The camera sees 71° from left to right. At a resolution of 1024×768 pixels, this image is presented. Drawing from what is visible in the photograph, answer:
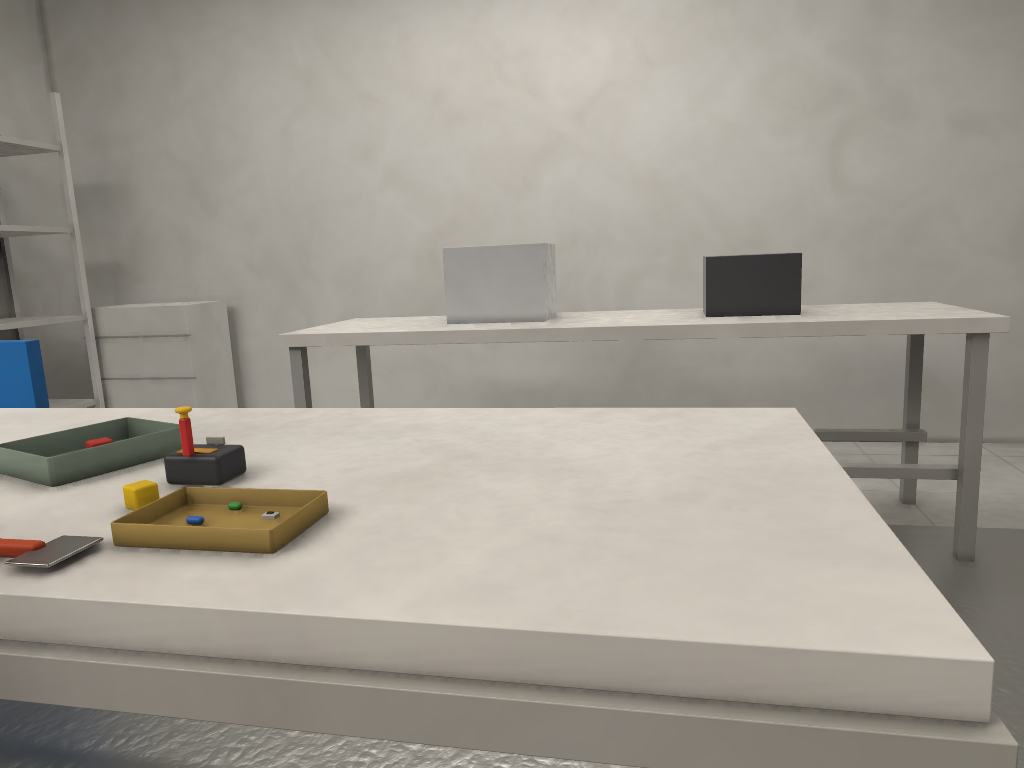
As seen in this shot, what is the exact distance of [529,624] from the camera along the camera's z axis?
0.589 meters

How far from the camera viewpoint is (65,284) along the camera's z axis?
472.9 centimetres

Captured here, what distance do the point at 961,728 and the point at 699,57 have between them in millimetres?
3878

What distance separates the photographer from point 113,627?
673mm

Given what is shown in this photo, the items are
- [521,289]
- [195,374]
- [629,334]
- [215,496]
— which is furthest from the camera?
[195,374]

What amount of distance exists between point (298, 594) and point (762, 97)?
12.585ft

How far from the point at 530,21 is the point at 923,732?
4092 mm

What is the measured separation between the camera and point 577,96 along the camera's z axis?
3.957 meters

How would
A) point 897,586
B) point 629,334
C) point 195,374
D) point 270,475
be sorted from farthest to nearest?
point 195,374, point 629,334, point 270,475, point 897,586

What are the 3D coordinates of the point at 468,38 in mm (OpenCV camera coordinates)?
(-243, -1927, 4026)

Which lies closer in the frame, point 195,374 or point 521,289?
point 521,289

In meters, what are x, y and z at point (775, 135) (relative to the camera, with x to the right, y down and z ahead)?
(1.381, -1.302, 3.782)

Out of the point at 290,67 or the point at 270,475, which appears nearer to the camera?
the point at 270,475

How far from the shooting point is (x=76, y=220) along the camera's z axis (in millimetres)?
4137

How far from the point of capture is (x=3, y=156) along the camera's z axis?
413.5 centimetres

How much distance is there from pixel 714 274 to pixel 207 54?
3.496 meters

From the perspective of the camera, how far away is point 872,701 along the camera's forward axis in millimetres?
533

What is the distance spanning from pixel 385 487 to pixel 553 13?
3.660 m

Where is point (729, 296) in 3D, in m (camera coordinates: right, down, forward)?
(0.794, -0.319, 2.635)

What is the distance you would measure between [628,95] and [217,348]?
2.834 m

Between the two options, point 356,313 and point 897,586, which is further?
point 356,313

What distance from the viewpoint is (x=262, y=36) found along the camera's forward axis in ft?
14.028

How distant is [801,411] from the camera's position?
3.999m
